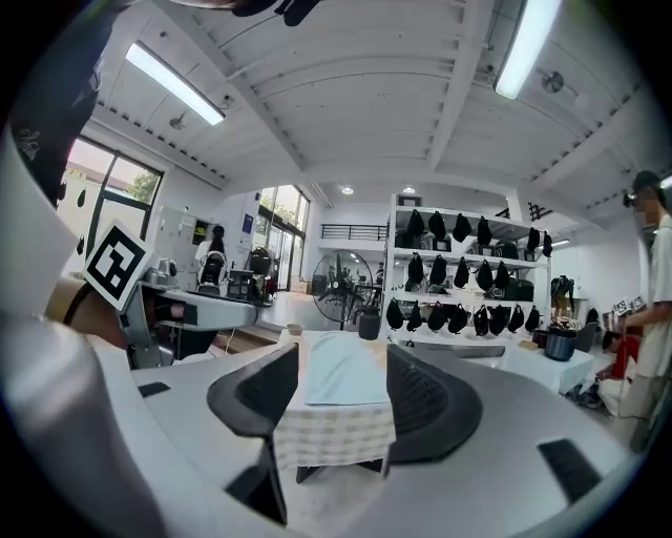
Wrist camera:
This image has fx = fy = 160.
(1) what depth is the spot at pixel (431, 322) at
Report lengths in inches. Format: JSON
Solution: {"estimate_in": 50.1}
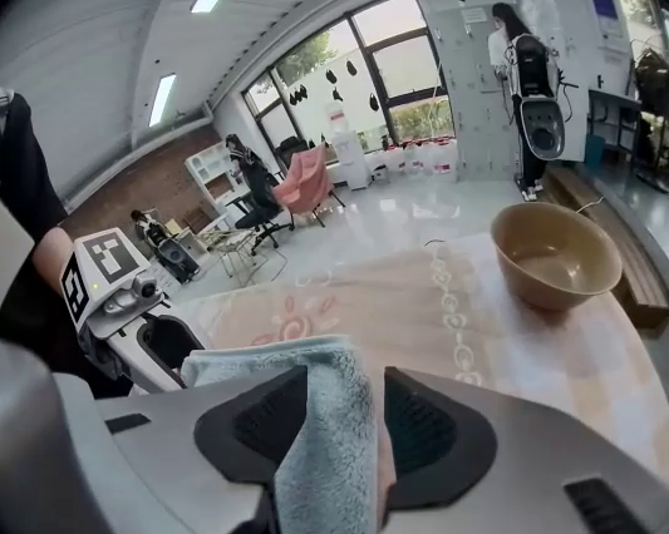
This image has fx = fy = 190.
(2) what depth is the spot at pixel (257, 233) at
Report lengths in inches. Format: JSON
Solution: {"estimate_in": 99.9}
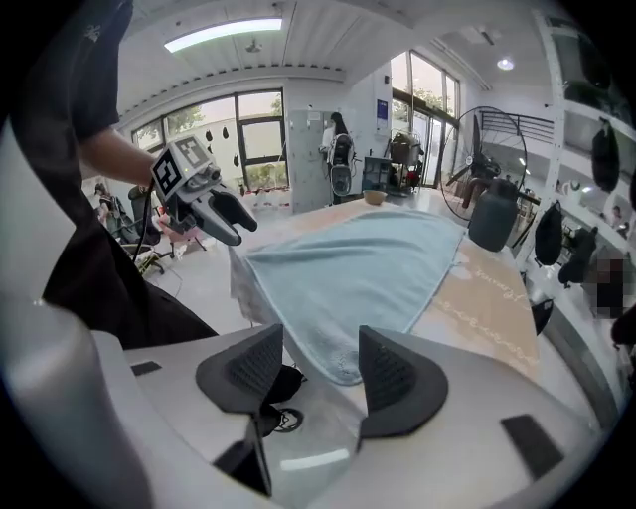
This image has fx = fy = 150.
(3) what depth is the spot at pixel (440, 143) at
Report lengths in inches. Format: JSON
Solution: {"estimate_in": 132.8}
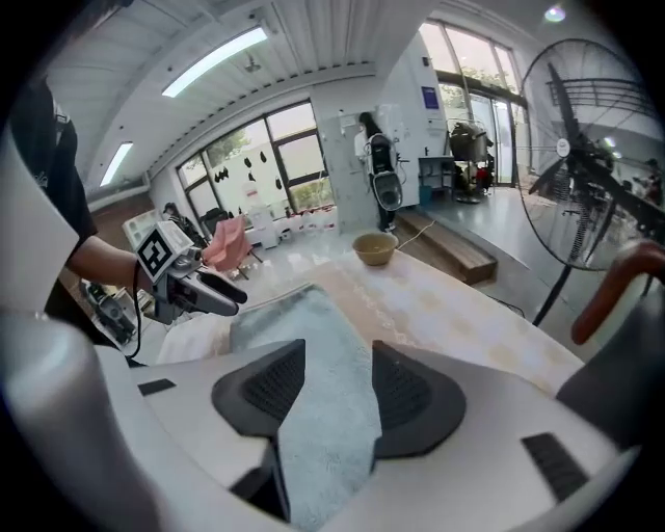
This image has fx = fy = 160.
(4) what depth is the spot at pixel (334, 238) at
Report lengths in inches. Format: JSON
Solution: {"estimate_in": 105.2}
